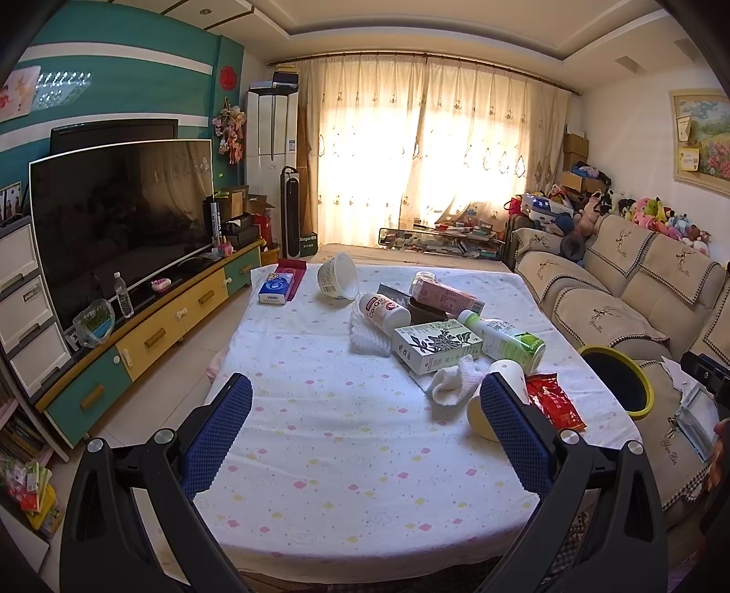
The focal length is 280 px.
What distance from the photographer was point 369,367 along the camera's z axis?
381 millimetres

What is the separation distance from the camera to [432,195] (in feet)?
9.18

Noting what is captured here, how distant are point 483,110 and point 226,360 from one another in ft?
10.34

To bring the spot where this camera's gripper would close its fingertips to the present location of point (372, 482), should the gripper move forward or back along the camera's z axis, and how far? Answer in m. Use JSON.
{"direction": "forward", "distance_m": 0.098}

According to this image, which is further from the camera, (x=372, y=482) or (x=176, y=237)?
(x=176, y=237)

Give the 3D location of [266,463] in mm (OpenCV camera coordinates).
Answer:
(-97, 165, 239)

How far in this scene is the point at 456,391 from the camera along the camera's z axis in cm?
30.1

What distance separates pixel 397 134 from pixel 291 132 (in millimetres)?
1083

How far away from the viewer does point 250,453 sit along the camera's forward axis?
247 millimetres

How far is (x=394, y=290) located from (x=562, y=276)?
5.282ft

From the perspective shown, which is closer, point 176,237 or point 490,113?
point 176,237

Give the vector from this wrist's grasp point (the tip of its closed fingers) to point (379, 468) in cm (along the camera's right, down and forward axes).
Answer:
(1.7, 13.2, 11.3)

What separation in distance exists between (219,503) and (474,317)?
43.3 cm

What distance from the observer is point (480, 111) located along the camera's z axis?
2.25 m

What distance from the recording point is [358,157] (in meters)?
2.72

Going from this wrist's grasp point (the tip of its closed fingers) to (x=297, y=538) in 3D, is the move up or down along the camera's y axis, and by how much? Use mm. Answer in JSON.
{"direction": "down", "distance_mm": 168}

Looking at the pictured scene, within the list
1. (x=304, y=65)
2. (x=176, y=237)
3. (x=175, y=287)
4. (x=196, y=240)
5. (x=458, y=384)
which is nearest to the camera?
(x=458, y=384)

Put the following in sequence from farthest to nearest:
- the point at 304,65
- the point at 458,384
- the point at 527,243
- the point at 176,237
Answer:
the point at 304,65 → the point at 527,243 → the point at 176,237 → the point at 458,384

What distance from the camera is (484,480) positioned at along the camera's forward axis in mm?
223

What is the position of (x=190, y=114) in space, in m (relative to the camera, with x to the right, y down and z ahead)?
(-1.397, -1.517, 1.580)

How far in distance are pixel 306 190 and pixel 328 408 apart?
2843mm

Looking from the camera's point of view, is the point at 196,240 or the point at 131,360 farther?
the point at 196,240

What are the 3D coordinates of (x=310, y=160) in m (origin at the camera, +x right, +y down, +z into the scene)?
(-0.573, -1.537, 2.763)

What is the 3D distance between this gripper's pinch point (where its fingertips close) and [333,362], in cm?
26.5

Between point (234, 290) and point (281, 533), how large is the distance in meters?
1.99

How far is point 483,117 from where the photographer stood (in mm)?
2271

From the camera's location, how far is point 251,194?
7.738 feet
